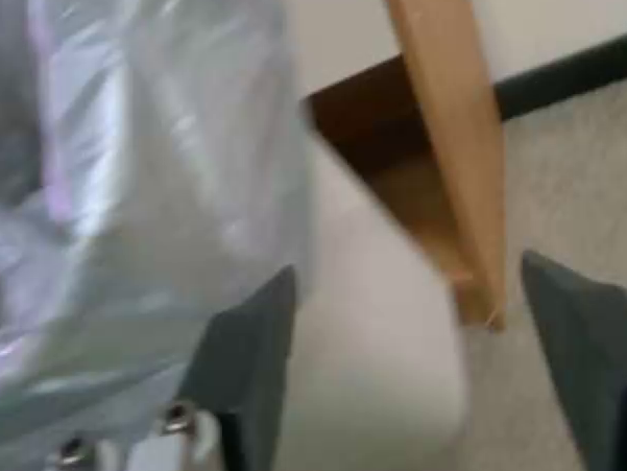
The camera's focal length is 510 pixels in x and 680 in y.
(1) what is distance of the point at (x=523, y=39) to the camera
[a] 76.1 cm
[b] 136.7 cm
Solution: [a] 76.1 cm
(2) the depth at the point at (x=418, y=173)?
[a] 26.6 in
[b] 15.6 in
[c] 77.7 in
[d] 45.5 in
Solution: [a] 26.6 in
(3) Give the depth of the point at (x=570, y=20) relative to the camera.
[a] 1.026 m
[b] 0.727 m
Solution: [b] 0.727 m
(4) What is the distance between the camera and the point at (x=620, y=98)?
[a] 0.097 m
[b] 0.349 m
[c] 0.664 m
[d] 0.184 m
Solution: [c] 0.664 m
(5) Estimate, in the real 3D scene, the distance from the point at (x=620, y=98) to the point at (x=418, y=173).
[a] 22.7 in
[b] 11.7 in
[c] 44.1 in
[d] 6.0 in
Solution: [b] 11.7 in
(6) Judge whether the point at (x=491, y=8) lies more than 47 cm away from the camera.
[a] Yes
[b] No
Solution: [a] Yes
